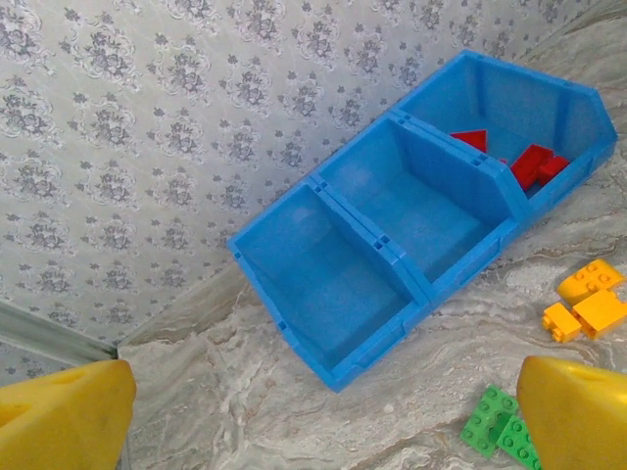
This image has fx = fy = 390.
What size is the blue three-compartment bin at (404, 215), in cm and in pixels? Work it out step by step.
Physical size ≈ 45.4 cm
Edge pixels: (276, 322), (566, 81)
Size in the image = √((566 - 276)² + (322 - 81)²) = 377 px
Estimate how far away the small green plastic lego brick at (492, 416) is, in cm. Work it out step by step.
Physical size ≈ 6.3 cm
Edge pixels: (474, 448), (506, 394)
Size in the image = √((506 - 474)² + (448 - 394)²) = 63 px
Distance from the camera = focal length × physical size / size in the image = 390 × 6.3 / 63 = 39.0 cm
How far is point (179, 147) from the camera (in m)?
0.531
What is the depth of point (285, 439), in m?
0.475
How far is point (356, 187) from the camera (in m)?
0.600
